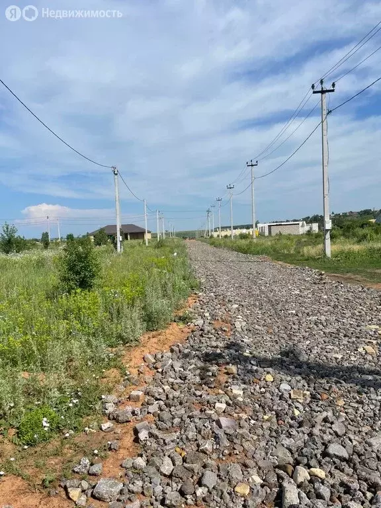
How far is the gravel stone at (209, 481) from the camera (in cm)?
289.5
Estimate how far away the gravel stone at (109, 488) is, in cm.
280.9
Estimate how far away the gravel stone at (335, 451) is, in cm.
315.0
